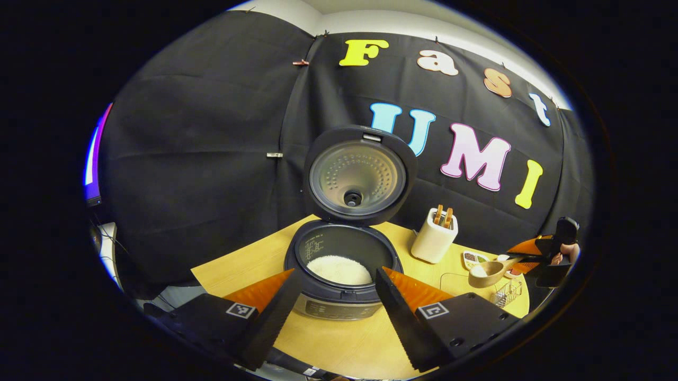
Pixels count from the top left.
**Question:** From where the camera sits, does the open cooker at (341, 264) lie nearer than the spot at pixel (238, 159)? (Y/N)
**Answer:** Y

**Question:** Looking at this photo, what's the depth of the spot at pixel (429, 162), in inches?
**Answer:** 27.0 in

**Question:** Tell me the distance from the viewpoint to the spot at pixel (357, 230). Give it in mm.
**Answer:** 401 mm

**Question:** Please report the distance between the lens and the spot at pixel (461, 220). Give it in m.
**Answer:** 0.651 m

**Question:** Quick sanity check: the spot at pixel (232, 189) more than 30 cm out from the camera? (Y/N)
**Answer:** Y

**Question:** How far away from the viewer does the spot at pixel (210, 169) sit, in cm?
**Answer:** 60.4 cm

